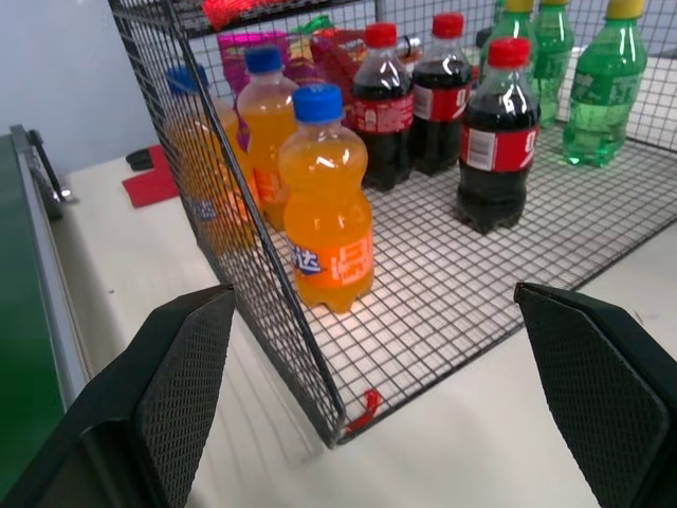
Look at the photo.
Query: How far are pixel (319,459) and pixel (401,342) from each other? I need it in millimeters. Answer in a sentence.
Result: Between pixel (319,459) and pixel (401,342), the distance is 95 mm.
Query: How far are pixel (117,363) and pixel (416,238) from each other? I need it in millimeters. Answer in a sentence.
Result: Between pixel (117,363) and pixel (416,238), the distance is 330 mm.
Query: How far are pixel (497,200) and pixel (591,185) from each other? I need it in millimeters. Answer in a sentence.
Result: Between pixel (497,200) and pixel (591,185), the distance is 145 mm.
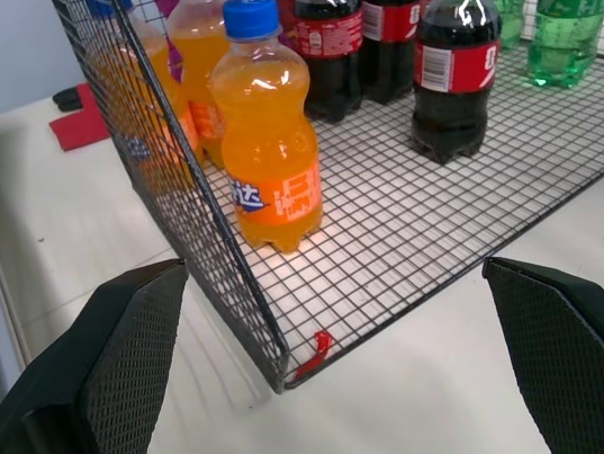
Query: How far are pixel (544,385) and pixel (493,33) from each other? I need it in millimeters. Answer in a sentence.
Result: Between pixel (544,385) and pixel (493,33), the distance is 289 mm.
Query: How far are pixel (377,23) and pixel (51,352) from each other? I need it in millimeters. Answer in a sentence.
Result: Between pixel (377,23) and pixel (51,352), the distance is 399 mm.
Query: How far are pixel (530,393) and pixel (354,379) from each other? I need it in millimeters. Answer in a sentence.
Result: Between pixel (530,393) and pixel (354,379), the distance is 152 mm.
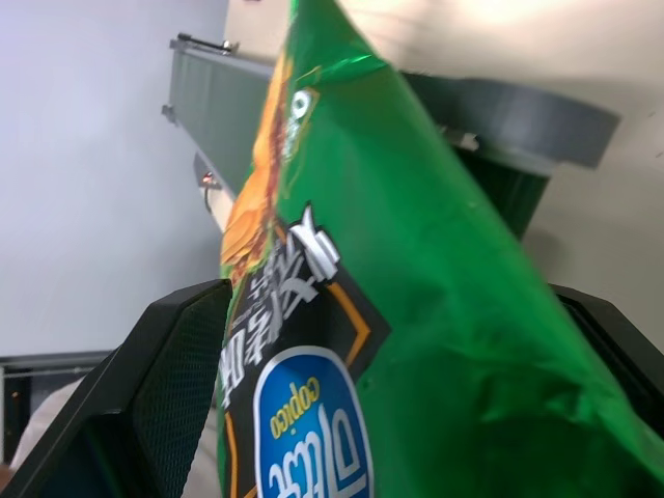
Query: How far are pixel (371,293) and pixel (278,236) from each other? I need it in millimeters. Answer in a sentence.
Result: Between pixel (371,293) and pixel (278,236), the distance is 47 mm.
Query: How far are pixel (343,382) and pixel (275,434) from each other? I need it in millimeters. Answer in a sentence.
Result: Between pixel (343,382) and pixel (275,434), the distance is 31 mm.
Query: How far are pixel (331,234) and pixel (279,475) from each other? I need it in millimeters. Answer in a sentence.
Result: Between pixel (331,234) and pixel (279,475), the distance is 58 mm.
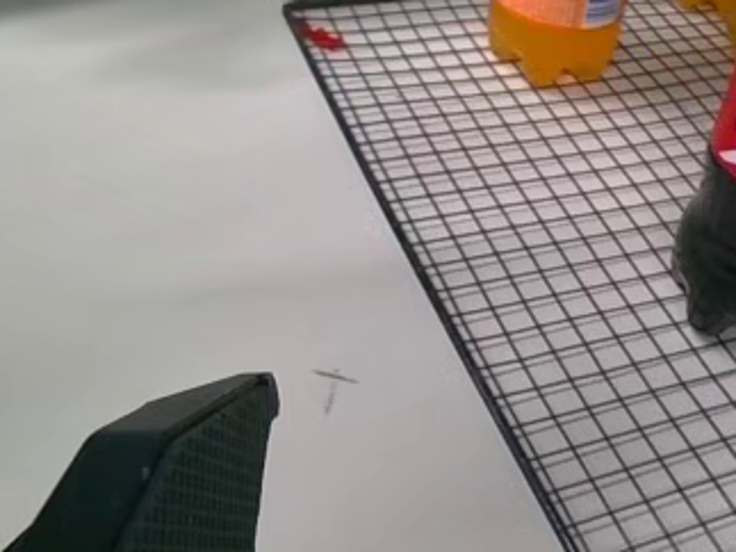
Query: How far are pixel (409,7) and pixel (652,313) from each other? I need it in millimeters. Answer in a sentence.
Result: Between pixel (409,7) and pixel (652,313), the distance is 225 mm.
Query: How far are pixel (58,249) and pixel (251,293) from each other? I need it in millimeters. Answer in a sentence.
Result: Between pixel (58,249) and pixel (251,293), the distance is 68 mm.
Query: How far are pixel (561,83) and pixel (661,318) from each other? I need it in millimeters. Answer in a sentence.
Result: Between pixel (561,83) and pixel (661,318), the distance is 153 mm.
